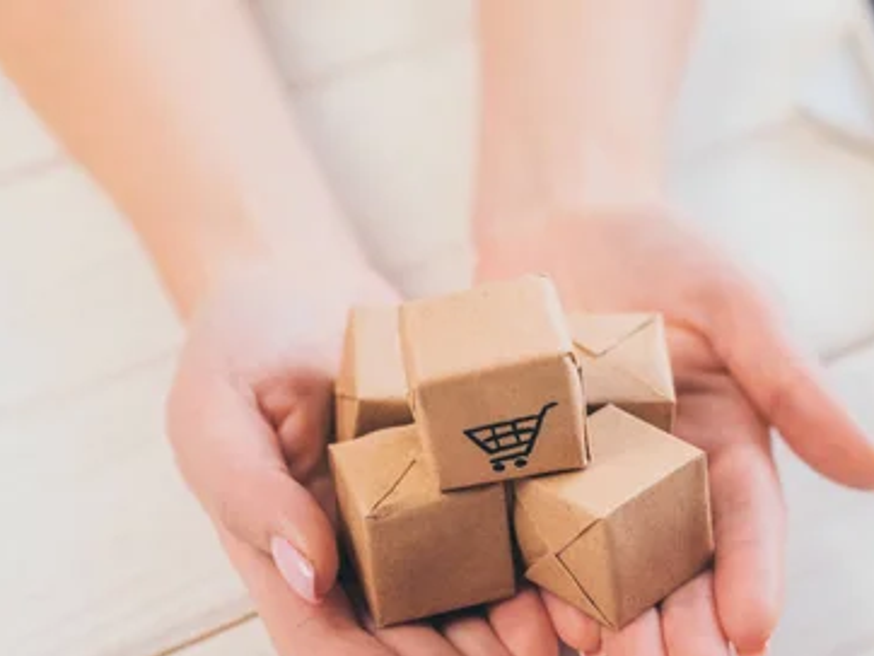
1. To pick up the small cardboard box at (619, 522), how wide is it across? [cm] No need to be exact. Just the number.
4
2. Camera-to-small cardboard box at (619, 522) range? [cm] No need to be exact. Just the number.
48
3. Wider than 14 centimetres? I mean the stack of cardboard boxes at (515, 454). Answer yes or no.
no
